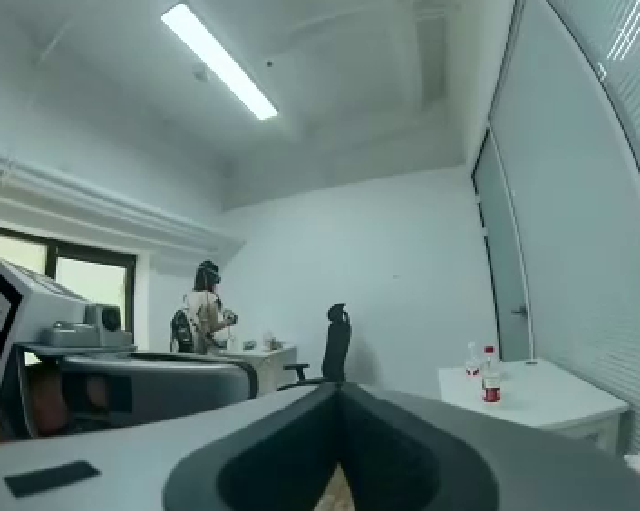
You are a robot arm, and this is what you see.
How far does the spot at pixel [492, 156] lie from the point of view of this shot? I'd say 1.75 metres.
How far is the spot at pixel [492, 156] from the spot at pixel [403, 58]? Best guess: 1.27 metres.
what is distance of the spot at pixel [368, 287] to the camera About 2.75 metres from the camera.
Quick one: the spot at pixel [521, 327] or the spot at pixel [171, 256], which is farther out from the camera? I think the spot at pixel [171, 256].
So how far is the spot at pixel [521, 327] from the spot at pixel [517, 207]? Approximately 0.82 metres.
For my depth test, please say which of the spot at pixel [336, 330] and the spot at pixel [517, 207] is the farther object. That would be the spot at pixel [336, 330].
